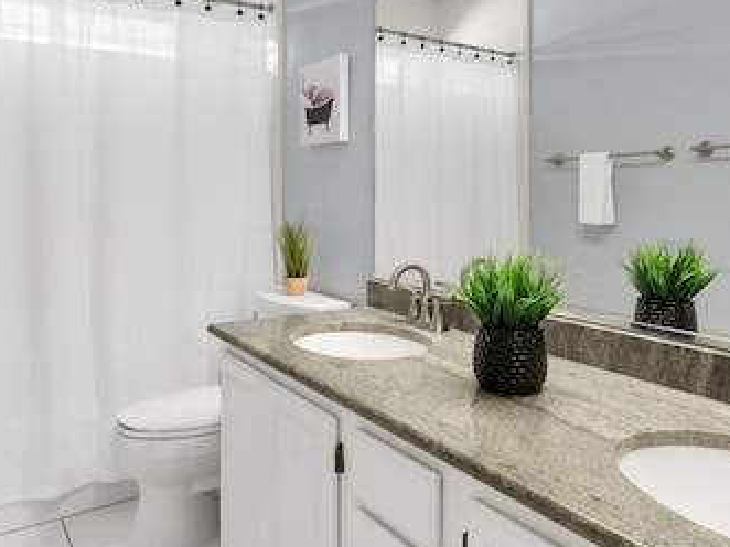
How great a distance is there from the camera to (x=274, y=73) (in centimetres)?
268

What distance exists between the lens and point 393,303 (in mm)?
2100

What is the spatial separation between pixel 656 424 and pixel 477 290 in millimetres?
402

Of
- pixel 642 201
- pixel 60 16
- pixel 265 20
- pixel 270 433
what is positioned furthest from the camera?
pixel 265 20

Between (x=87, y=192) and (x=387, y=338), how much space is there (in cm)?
131

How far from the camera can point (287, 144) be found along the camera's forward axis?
2.69m

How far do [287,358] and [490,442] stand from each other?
63cm

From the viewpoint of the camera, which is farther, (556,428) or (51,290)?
(51,290)

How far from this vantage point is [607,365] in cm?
140

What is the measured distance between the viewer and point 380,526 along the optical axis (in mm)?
1231

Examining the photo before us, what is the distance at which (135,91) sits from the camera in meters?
2.41

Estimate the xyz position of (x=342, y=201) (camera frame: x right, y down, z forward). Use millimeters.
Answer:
(-82, -278, 2366)

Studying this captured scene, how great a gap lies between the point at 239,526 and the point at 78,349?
1.01 meters

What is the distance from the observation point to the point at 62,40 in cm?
226

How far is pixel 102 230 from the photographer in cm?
241

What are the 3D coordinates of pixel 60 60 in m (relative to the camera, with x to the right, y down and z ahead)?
(-1.12, -0.79, 2.27)

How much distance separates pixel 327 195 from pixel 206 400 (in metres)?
0.86

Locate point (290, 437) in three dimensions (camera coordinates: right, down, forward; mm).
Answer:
(-170, 367, 1508)

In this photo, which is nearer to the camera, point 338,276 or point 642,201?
point 642,201

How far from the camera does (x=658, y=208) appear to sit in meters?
1.28

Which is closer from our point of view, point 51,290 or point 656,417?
point 656,417

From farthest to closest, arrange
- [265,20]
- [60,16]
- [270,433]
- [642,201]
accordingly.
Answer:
[265,20], [60,16], [270,433], [642,201]

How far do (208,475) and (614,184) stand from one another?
5.26 ft
